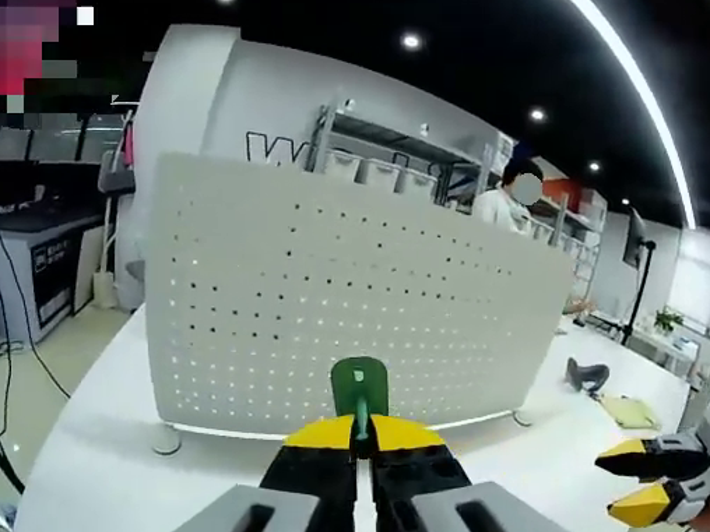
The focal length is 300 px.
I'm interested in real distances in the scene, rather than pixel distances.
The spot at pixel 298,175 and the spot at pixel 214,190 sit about 3.6 inches from each other.
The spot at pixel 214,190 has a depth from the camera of 10.9 inches.
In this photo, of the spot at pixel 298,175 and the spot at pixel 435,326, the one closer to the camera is the spot at pixel 298,175.
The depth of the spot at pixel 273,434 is 14.7 inches.
